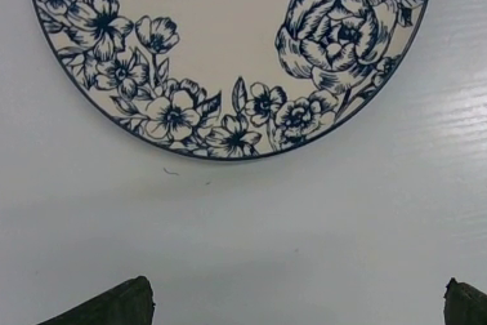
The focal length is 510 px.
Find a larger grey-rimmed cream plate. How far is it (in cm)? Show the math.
Location: (228, 39)
Edge pixels: (48, 39), (411, 39)
Size in the image = 411 - 48 = 363 px
Actual size ~ 19.6 cm
Distance = focal length * actual size / size in the image = 510 * 19.6 / 363 = 27.5 cm
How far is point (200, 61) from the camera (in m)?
0.286
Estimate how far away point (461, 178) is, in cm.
28.9
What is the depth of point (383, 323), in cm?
30.4
